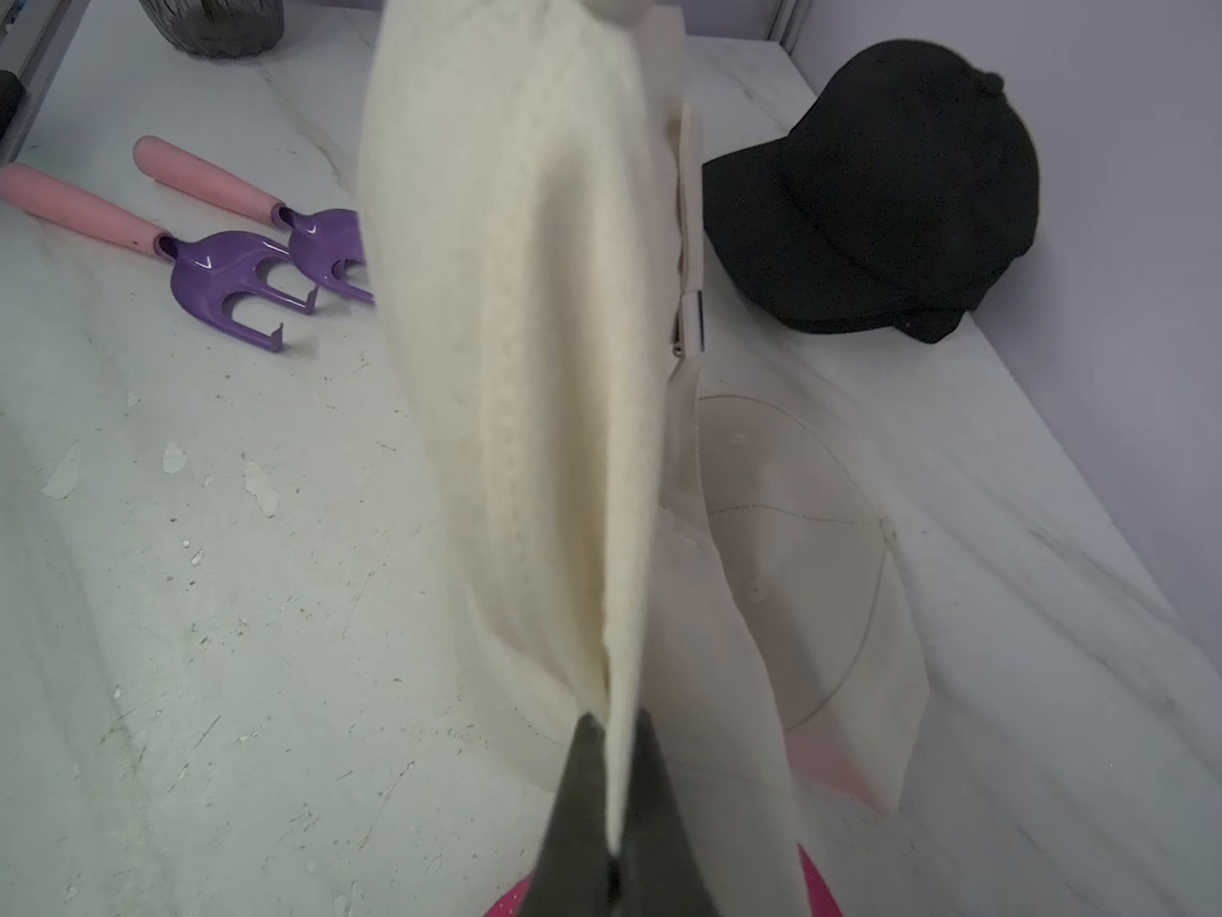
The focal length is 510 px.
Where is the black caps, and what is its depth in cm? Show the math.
Position in the image: (893, 183)
Edge pixels: (813, 105), (963, 312)
Span in the image = √((963 − 813)² + (312 − 105)²) = 256 px
Physical span ≈ 18.6 cm
Depth = focal length × physical span ÷ span in the image = 510 × 18.6 ÷ 256 = 37.1 cm
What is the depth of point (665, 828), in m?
0.066
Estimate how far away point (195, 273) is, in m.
0.319
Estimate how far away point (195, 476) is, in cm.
27.1
